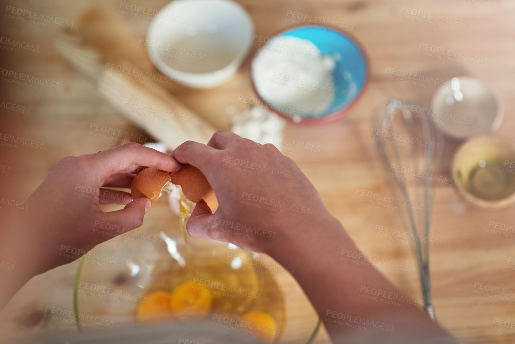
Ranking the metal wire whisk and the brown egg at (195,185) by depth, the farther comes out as the metal wire whisk.
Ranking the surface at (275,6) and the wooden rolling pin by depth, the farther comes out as the surface at (275,6).
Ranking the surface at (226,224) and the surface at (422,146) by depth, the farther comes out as the surface at (422,146).
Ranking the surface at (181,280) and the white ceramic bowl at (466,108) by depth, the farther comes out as the white ceramic bowl at (466,108).
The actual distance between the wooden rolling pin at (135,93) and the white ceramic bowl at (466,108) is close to 16 inches.
